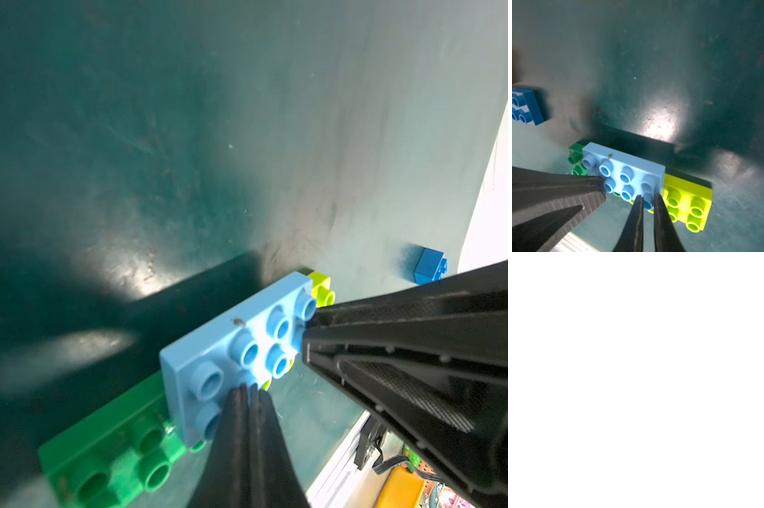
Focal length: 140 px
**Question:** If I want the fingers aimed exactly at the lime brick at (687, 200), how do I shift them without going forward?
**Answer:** right 1.2 inches, up 0.1 inches

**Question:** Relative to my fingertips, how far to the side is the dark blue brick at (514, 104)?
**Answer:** left 4.8 inches

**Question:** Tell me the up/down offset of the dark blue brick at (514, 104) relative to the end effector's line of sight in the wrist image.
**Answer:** up 1.8 inches

